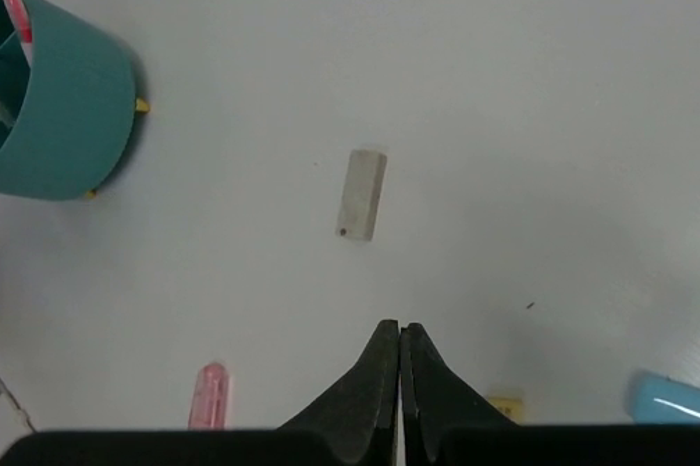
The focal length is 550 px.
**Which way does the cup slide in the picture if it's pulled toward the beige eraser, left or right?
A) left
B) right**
B) right

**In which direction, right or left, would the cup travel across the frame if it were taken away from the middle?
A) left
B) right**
A) left

